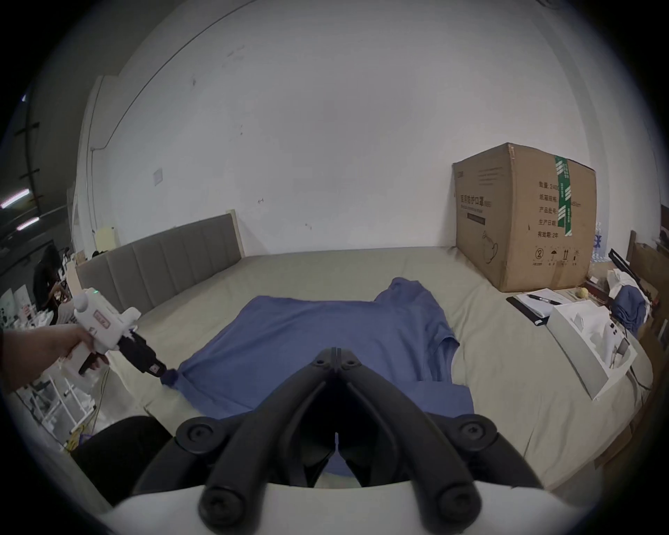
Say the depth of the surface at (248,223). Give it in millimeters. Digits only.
1387

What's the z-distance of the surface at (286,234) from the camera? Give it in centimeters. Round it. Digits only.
134

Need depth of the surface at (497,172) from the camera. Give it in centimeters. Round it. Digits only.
47

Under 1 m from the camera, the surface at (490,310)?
Yes

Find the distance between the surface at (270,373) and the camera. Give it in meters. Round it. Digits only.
0.37

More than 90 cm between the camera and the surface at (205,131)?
Yes

